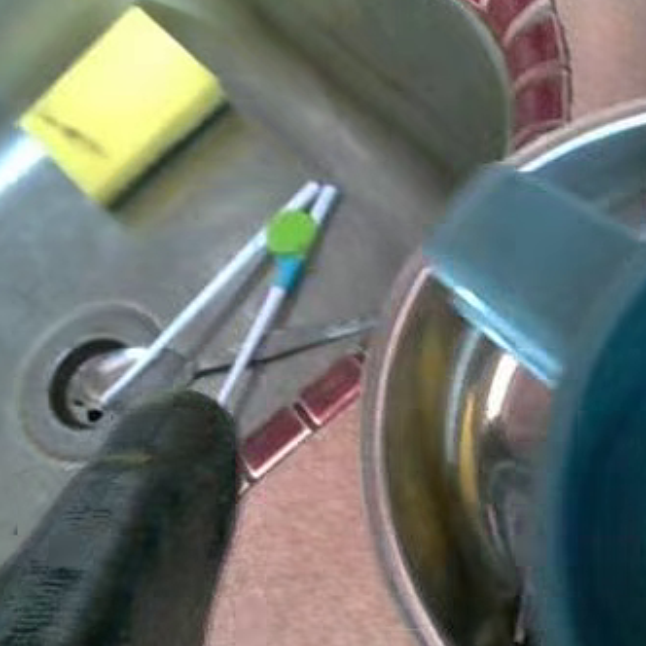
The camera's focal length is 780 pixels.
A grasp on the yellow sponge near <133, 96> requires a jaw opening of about 3.5 inches.
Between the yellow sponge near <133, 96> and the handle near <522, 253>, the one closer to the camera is the handle.
